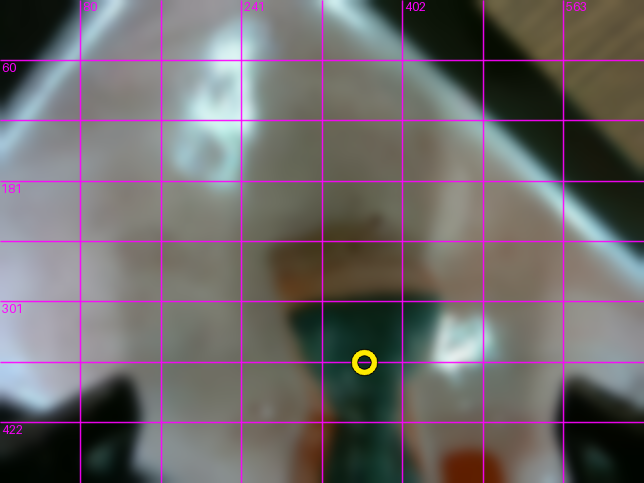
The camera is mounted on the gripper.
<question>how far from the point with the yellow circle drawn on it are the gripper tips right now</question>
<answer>That's about 2.4 cm.</answer>
